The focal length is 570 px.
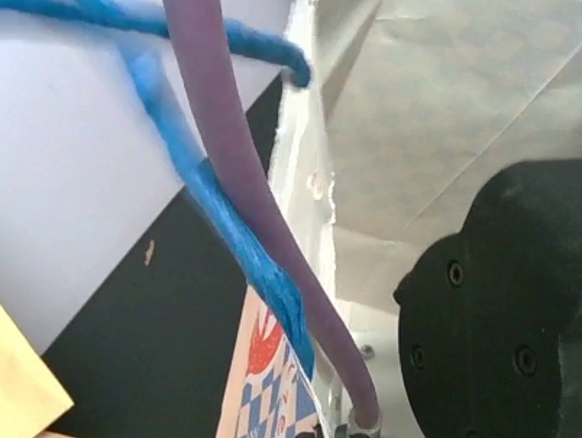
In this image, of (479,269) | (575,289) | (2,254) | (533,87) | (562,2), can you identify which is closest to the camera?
(575,289)

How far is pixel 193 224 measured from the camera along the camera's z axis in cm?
69.1

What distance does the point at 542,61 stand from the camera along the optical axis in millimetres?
227

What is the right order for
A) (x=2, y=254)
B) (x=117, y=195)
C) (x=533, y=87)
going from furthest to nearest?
(x=117, y=195) → (x=2, y=254) → (x=533, y=87)

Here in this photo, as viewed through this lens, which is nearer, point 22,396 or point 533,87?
point 533,87

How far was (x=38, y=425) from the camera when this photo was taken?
49.4cm

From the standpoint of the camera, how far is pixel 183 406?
0.508m

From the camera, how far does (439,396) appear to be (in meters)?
0.131

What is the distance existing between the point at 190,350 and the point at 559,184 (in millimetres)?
488

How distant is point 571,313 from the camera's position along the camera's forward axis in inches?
3.69

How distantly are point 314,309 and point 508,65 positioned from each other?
171 millimetres

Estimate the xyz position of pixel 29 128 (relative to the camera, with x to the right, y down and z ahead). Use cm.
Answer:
(-27.3, -9.4, 62.2)

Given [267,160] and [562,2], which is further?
[267,160]

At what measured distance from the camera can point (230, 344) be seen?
0.532 m

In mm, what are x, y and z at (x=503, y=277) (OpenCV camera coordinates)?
(42, 12, 110)

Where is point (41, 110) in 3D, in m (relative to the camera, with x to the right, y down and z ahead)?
(-0.264, -0.113, 0.628)

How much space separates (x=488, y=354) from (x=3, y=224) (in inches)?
23.90

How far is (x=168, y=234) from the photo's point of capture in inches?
27.50

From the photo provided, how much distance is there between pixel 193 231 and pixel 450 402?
0.574 meters

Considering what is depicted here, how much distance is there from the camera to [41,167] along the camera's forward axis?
63.6cm

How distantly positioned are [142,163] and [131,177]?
0.079ft

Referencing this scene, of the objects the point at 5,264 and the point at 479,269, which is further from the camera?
the point at 5,264

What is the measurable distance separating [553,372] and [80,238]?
0.652 metres
